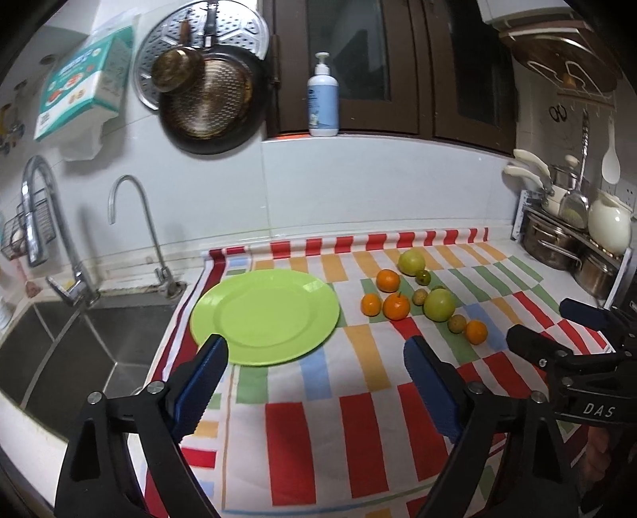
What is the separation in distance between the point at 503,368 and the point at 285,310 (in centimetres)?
33.2

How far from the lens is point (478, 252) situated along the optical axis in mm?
521

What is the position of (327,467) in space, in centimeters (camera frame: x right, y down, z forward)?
(1.0, 18.1, 17.1)

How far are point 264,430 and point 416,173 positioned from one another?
547mm

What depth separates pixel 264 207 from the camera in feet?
1.60

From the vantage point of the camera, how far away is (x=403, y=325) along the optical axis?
0.33 meters

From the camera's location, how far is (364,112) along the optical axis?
468mm

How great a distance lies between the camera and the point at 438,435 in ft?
0.60

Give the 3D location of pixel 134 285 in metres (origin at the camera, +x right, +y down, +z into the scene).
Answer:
(-0.430, 0.034, 0.464)

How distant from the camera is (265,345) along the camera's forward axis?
0.30 metres

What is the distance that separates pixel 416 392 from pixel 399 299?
5.55 inches

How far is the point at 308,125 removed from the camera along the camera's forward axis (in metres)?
0.47

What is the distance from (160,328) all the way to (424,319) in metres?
0.44

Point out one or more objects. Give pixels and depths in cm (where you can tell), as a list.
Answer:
- pump bottle (322, 99): 39.3 cm
- white kettle (609, 222)
- empty green plate (264, 316): 35.8 cm
- steel sink (59, 351)

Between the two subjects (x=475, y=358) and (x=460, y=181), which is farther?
(x=460, y=181)

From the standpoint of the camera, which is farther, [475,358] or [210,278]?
[210,278]

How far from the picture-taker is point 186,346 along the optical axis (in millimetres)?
305

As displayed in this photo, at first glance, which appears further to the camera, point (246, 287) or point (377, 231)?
point (377, 231)
